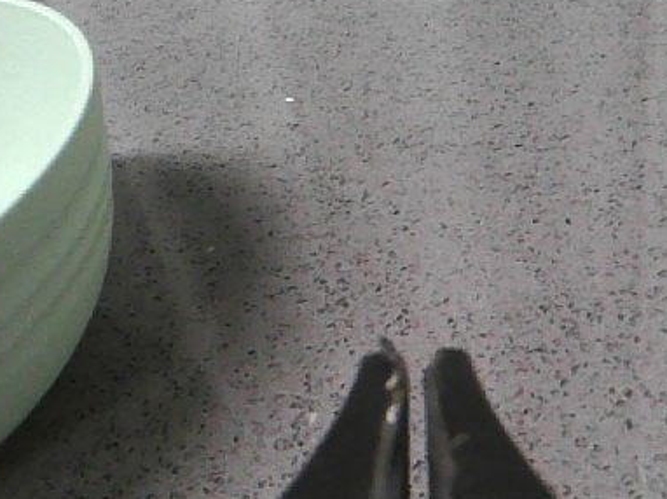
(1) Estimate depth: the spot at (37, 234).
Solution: 20.7 cm
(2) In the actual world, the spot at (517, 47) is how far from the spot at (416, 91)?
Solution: 5.7 cm
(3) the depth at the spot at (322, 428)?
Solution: 25.5 cm
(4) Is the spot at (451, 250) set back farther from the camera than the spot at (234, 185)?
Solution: nope
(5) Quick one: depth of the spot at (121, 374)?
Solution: 28.7 cm
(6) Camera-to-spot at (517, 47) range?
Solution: 39.6 cm
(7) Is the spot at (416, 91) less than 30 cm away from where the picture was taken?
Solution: nope
